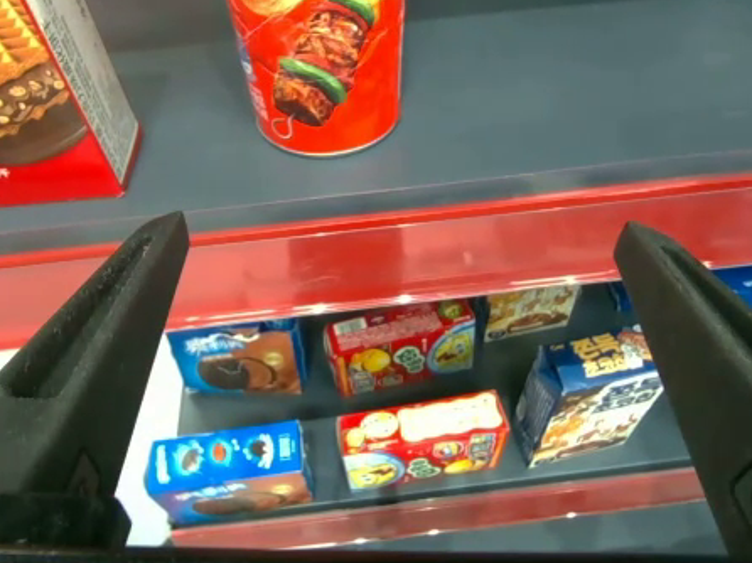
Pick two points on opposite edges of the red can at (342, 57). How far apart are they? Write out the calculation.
Physical size ≈ 6.0 cm
Opposite edges: (241, 57), (400, 57)
Size in the image = 400 − 241 = 159 px
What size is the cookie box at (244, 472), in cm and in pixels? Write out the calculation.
Physical size ≈ 13.3 cm
Opposite edges: (145, 487), (305, 464)
Size in the image = √((305 − 145)² + (487 − 464)²) = 162 px
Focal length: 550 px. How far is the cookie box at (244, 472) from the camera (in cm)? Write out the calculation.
Depth = focal length × physical size / size in the image = 550 × 13.3 / 162 = 45.2 cm
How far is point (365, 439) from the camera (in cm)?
46.6
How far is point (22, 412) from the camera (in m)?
0.076
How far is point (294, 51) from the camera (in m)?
0.194
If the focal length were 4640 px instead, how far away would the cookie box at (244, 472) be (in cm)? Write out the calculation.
Depth = focal length × physical size / size in the image = 4640 × 13.3 / 162 = 380.9 cm
